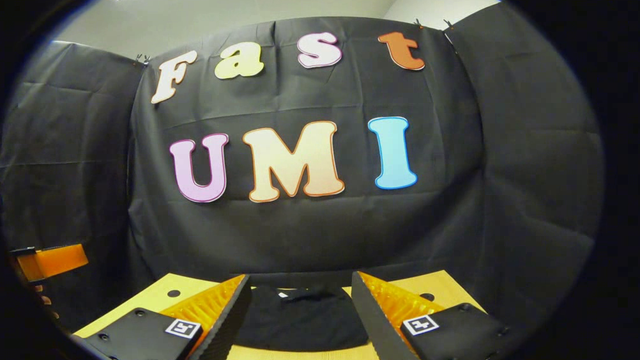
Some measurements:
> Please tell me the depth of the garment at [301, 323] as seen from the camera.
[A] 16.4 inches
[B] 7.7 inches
[A] 16.4 inches
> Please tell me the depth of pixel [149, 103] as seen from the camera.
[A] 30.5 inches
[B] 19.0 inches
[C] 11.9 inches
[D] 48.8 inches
[A] 30.5 inches
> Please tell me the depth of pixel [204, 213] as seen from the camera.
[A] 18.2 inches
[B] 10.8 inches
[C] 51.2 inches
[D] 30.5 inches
[D] 30.5 inches
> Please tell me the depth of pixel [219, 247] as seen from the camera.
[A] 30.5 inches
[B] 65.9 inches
[A] 30.5 inches
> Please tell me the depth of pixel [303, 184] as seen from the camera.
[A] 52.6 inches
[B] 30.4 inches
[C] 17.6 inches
[B] 30.4 inches
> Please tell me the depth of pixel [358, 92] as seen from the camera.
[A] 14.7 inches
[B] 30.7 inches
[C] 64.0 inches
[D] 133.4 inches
[B] 30.7 inches
